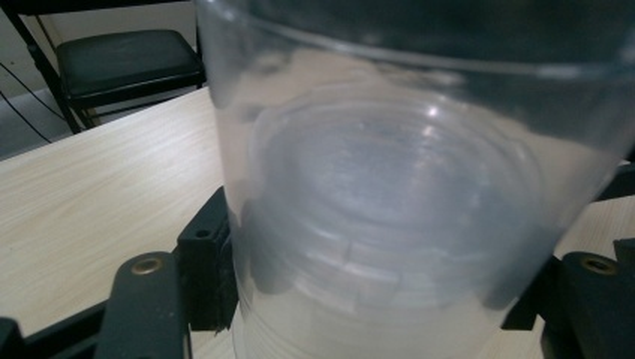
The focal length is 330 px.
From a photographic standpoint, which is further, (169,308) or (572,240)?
(572,240)

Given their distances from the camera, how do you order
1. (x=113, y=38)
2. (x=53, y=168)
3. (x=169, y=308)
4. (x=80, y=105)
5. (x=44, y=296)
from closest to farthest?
(x=169, y=308)
(x=44, y=296)
(x=53, y=168)
(x=80, y=105)
(x=113, y=38)

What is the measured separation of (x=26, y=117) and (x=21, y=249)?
119.2 centimetres

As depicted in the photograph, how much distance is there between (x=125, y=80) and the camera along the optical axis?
90.2cm

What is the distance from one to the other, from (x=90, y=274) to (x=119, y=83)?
83.8cm

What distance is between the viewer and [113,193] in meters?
0.287

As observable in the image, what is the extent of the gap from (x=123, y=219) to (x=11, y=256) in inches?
2.97

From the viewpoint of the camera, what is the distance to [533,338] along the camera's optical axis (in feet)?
0.702

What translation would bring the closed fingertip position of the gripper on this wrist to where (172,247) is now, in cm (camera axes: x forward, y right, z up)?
(13.6, -12.1, -4.5)

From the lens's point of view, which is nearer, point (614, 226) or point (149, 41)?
point (614, 226)

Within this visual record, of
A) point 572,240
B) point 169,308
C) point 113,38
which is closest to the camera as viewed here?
point 169,308

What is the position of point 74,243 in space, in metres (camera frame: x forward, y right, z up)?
(0.248, -0.188, -0.049)

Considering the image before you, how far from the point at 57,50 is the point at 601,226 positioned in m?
1.355

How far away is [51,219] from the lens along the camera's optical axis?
0.264 meters

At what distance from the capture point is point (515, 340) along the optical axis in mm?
213

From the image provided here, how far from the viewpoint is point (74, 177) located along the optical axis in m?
0.300

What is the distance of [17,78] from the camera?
1017 millimetres

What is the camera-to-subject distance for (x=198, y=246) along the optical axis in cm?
6.8

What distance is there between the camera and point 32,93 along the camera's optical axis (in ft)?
3.513

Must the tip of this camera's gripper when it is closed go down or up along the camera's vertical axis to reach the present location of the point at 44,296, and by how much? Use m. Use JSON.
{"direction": "down", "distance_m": 0.072}

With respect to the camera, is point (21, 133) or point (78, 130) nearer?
point (78, 130)

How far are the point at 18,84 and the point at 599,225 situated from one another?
1.478 meters

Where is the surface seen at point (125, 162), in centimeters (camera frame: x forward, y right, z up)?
(31.8, -18.9, 1.7)

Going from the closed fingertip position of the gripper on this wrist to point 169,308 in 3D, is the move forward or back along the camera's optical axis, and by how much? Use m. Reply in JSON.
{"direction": "back", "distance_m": 0.060}

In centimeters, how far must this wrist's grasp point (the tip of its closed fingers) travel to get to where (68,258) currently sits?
23.7

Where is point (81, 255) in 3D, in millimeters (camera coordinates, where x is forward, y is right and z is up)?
(242, -177, -56)

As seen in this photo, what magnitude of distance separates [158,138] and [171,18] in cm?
114.5
